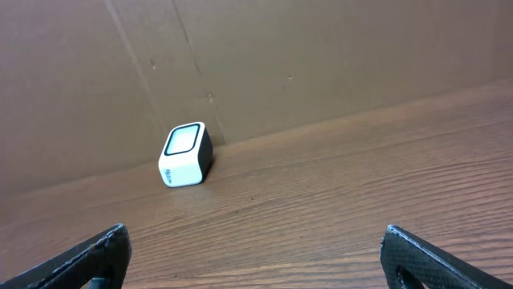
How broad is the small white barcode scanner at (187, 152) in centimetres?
~11 centimetres
